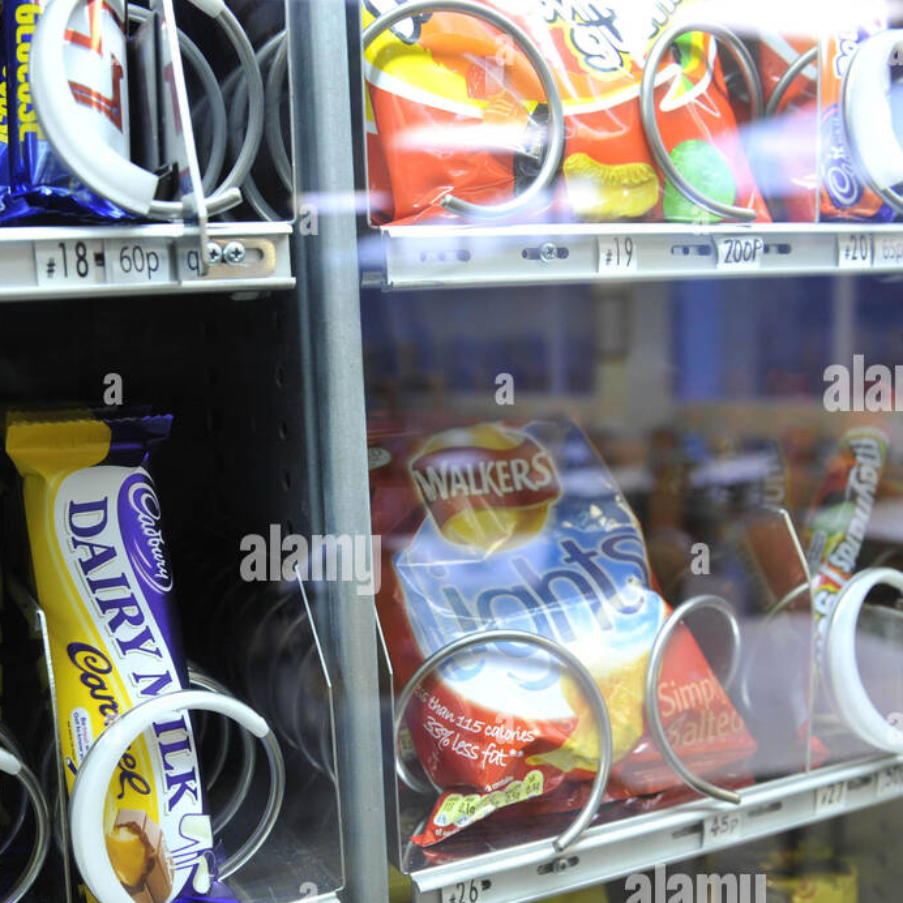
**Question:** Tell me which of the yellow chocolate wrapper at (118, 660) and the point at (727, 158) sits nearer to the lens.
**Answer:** The yellow chocolate wrapper at (118, 660)

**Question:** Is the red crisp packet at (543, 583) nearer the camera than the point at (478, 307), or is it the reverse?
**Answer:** The red crisp packet at (543, 583)

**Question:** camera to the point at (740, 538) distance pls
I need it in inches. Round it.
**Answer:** Approximately 20 in

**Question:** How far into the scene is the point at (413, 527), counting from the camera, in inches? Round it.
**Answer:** Approximately 18 in

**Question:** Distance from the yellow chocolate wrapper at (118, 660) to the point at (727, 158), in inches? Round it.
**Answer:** Approximately 12 in

